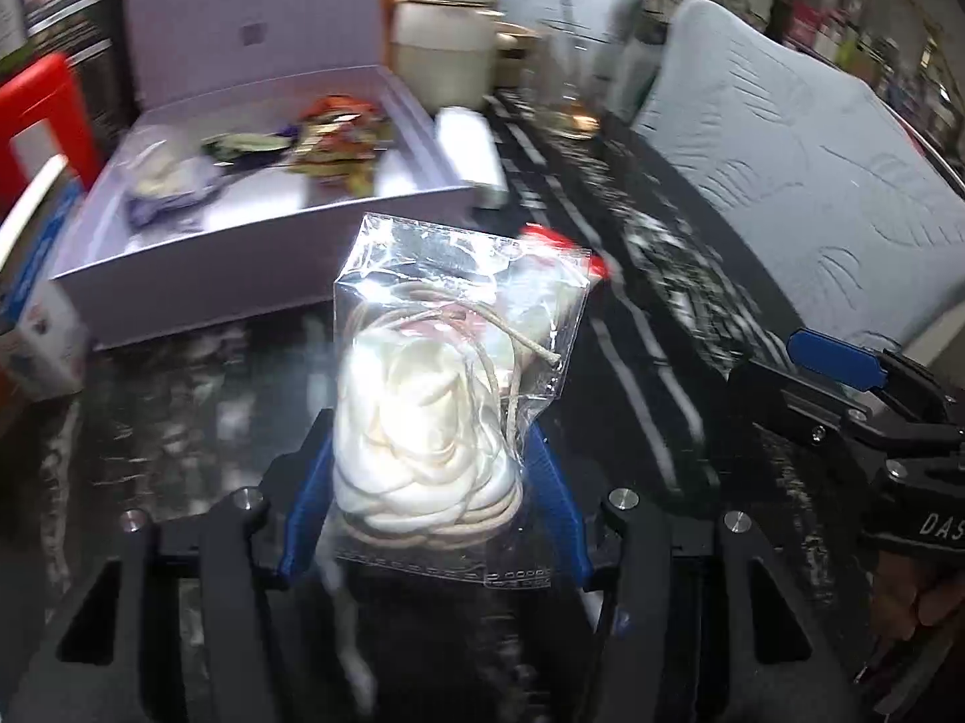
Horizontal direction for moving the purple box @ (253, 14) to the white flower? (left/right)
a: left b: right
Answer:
b
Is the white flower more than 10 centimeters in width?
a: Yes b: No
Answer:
b
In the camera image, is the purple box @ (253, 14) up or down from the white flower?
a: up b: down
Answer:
a
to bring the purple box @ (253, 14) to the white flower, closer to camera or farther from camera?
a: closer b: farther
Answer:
a
